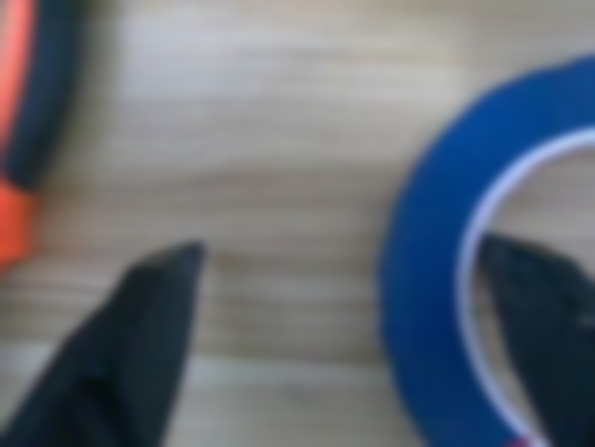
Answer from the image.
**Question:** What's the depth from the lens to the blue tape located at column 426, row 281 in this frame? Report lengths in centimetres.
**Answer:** The camera is separated from the blue tape located at column 426, row 281 by 10.2 cm.

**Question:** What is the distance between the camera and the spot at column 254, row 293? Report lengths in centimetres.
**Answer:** In camera coordinates, the spot at column 254, row 293 has a depth of 11.4 cm.

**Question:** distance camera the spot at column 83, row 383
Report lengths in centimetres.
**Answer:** From where the picture was taken, the spot at column 83, row 383 is about 6.1 cm away.

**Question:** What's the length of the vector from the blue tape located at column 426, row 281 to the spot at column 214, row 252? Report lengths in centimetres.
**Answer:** The spot at column 214, row 252 lies at a distance from the blue tape located at column 426, row 281 of about 5.4 cm.

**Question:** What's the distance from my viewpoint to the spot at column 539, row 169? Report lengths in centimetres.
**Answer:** The camera's distance to the spot at column 539, row 169 comes out to 11.2 cm.

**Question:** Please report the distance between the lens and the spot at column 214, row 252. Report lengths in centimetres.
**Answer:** Relative to the camera, the spot at column 214, row 252 sits at a depth of 11.5 cm.

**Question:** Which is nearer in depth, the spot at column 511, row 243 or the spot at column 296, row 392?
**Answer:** Of the two, the spot at column 511, row 243 and the spot at column 296, row 392, the one nearest the camera is the spot at column 511, row 243.

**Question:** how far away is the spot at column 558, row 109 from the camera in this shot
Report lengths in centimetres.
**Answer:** Relative to the camera, the spot at column 558, row 109 sits at a depth of 10.4 cm.

